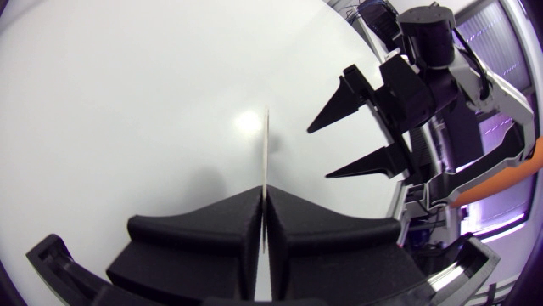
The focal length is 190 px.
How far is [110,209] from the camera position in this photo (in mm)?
140

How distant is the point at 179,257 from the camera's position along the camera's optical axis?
4.2cm

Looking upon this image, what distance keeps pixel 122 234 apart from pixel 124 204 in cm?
3.2

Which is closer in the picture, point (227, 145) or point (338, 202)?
point (227, 145)

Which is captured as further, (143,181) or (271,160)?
(271,160)

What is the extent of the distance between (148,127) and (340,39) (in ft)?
2.086

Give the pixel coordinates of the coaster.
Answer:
(265, 153)

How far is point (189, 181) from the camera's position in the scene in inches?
7.69

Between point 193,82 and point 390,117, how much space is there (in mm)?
241

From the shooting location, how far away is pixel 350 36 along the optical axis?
25.36 inches

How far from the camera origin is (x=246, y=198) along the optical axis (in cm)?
9.7

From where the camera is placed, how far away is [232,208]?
0.255ft

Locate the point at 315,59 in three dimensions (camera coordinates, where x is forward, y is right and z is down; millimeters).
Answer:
(411, 123, -181)

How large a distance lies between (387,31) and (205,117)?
1391 millimetres

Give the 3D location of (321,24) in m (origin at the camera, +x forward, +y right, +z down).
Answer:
(0.528, 0.191, -0.369)

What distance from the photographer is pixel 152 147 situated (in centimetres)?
18.6

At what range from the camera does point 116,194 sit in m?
0.149

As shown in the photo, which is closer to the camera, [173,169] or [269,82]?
[173,169]
